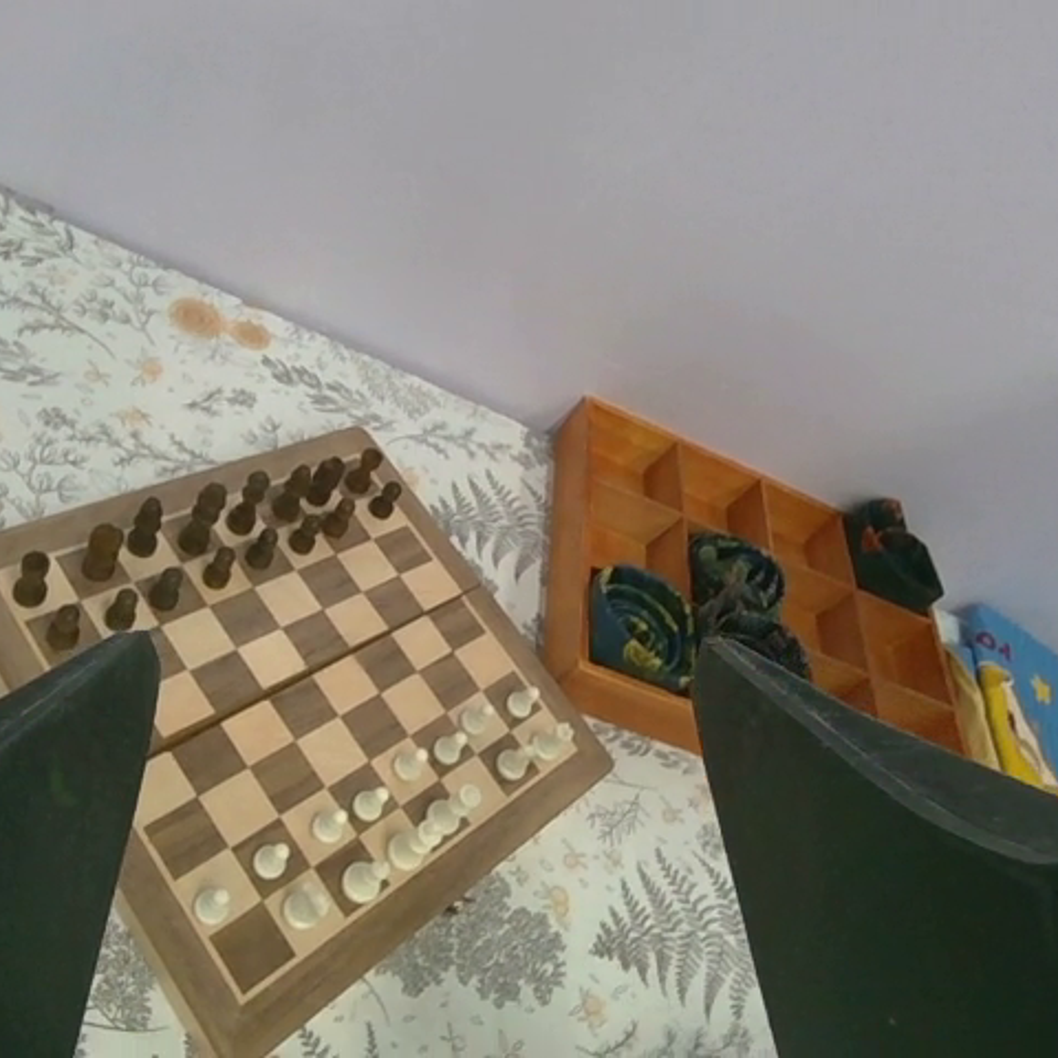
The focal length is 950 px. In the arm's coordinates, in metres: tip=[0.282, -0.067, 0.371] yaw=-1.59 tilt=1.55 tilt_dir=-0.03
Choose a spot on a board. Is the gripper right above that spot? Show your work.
Board: at (331, 660)
Spot straight below the gripper: (90, 1055)
Error right in the image ≈ 0.086 m
Error up in the image ≈ 0.208 m
Image right, in the arm's axes = (cos(yaw), sin(yaw)) = (cos(-1.59), sin(-1.59)) = (-0.019, -1.000)
Image up, in the arm's axes = (-sin(yaw), cos(yaw)) = (1.000, -0.019)
Move = error right · image right + error up · image up = 0.086 · (-0.019, -1.000) + 0.208 · (1.000, -0.019) = (0.206, -0.090) m
Target = tip + move = (0.282, -0.067) + (0.206, -0.090) = (0.488, -0.157) m
Distance to move = √(0.206² + (-0.090)²) = 0.225 m
Lined up (within 0.02 m)? 0.225 ≥ 0.02, so no
